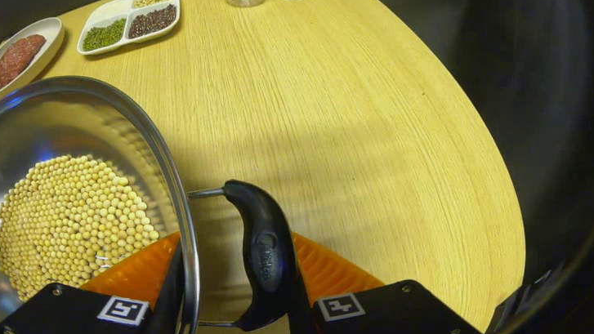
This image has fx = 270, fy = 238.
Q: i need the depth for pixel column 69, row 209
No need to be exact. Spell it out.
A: fourteen centimetres
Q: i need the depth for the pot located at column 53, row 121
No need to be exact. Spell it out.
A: fourteen centimetres
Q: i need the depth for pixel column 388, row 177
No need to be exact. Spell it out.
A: twenty-two centimetres
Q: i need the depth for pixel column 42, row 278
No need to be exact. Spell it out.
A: eleven centimetres
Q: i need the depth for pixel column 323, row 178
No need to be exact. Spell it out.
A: twenty-one centimetres
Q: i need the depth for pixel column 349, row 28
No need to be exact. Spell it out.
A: thirty centimetres
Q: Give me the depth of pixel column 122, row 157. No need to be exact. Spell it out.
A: sixteen centimetres
